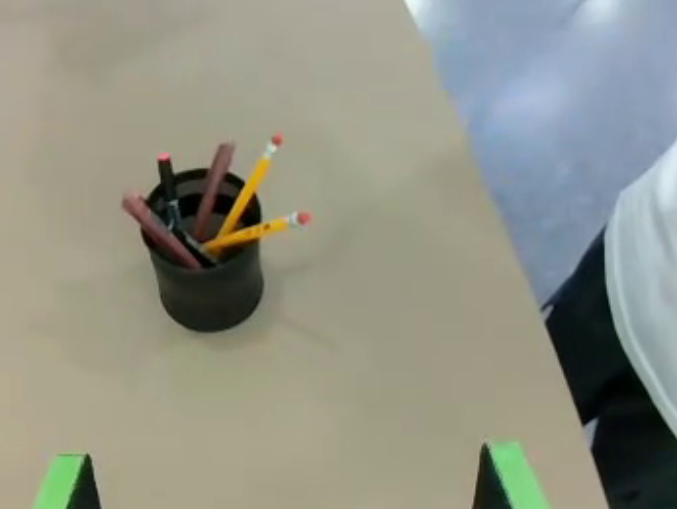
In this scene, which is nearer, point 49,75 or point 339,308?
point 339,308

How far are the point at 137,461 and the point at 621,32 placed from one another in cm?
223.6

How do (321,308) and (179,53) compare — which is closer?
(321,308)

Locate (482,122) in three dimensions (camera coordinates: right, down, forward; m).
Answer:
(0.404, -0.367, 1.937)

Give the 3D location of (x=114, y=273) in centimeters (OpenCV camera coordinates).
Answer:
(-17.9, 1.5, 55.0)

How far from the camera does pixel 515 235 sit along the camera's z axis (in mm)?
1747

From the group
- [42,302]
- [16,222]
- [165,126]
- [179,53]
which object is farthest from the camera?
[179,53]

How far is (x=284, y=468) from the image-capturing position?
1.587ft

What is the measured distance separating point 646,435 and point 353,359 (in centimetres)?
41.3

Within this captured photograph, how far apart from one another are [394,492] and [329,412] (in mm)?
75

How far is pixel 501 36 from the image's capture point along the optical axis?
83.84 inches

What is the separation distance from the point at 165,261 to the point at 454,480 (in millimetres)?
254

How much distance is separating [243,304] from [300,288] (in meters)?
0.055

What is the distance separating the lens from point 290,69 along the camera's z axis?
67.4cm

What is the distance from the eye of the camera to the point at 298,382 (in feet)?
1.697

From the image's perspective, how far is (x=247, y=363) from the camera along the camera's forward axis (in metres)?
0.522

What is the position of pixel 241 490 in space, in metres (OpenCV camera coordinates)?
(-0.066, 0.164, 0.473)

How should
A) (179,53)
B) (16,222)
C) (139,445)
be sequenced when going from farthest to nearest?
(179,53)
(16,222)
(139,445)

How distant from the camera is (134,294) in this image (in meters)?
0.542

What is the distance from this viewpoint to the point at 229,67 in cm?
67.1

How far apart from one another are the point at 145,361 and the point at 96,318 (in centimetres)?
5.5

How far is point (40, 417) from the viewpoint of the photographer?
19.11 inches
